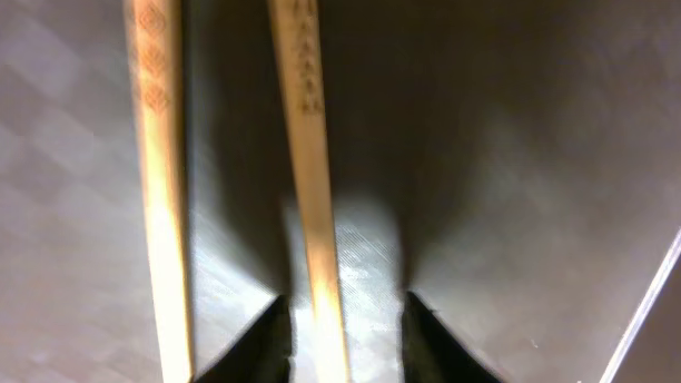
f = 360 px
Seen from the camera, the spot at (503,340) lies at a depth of 11.3 cm.
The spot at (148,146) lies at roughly 7.8 cm from the camera.
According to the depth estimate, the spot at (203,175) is 8.5 cm from the camera.
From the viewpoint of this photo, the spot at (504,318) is 10.9 cm away.
